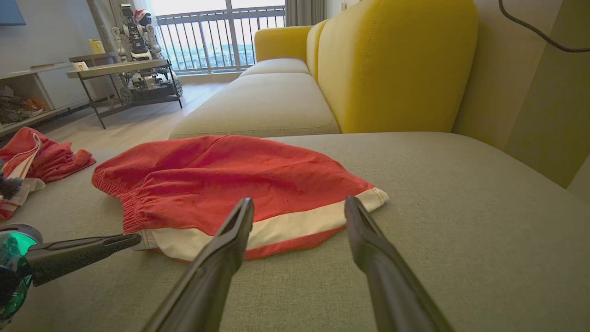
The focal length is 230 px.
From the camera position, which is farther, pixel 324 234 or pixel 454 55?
pixel 454 55

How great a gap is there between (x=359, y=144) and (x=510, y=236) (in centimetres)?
27.7

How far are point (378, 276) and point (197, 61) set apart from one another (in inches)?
181.12

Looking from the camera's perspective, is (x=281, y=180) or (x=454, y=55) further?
(x=454, y=55)

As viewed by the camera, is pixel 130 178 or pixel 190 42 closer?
pixel 130 178

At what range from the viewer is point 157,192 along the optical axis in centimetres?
27.5

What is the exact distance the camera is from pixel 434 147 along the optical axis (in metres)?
0.447

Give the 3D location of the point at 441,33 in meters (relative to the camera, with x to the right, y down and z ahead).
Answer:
(0.352, -0.365, 0.532)

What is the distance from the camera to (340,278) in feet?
0.725

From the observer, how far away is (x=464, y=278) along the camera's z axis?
0.702 feet

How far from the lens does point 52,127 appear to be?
6.911 feet

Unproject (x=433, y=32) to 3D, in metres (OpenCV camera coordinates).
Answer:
(0.333, -0.367, 0.531)

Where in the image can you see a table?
[123,67]

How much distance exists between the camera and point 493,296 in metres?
0.199

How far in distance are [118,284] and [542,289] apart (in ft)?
1.352

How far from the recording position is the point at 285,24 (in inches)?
131.27

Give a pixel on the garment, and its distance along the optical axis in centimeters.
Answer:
(230, 180), 29.3 centimeters

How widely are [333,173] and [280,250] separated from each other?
12.0 cm

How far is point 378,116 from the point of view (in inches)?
25.53
